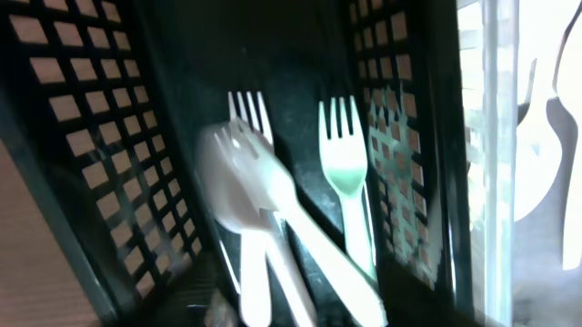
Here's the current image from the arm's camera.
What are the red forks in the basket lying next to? The forks are white, not red, and they lie next to other white utensils.
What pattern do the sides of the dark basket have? A grid of small holes
Does pixel 392,186 sit beyond the 20cm mark from the camera? Reply YES or NO. NO.
which of pixel 185,33 and pixel 320,246 does the camera see from farther away pixel 320,246
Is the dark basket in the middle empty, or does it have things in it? It has utensils in it
